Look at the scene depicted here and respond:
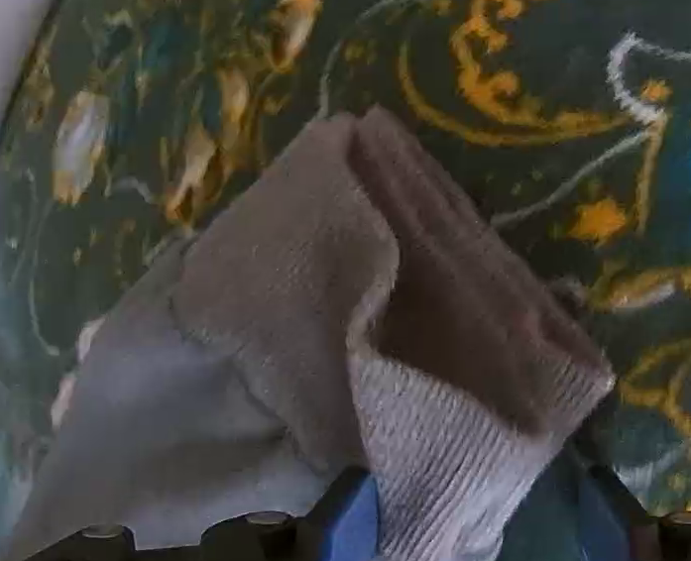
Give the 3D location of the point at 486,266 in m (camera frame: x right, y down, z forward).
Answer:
(0.030, -0.003, 0.159)

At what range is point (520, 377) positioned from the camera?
0.460 ft

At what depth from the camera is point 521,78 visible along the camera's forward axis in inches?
7.24

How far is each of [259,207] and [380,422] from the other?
0.203 ft

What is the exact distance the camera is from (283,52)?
0.263 m

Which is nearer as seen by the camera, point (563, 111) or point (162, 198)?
point (563, 111)

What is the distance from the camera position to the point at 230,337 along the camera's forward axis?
0.167m

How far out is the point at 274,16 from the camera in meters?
0.272

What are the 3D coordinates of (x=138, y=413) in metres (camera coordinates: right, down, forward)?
(-0.052, 0.032, 0.179)

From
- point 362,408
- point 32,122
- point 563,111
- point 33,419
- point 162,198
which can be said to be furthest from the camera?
point 32,122

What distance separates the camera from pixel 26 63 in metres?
0.502

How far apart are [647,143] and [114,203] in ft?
0.848

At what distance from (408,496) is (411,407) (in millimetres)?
17

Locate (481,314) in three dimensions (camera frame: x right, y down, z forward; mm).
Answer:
(27, 7, 147)

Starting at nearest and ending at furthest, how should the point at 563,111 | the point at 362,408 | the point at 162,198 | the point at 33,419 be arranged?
the point at 362,408
the point at 563,111
the point at 162,198
the point at 33,419

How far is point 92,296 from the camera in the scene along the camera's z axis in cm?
34.6

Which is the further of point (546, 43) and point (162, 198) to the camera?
point (162, 198)

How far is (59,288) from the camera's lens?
38.0 centimetres

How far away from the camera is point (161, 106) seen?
0.324 metres

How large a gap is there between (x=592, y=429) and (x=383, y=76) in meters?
0.123

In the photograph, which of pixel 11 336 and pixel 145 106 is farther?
pixel 11 336

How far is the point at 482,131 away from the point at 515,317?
6.2 cm
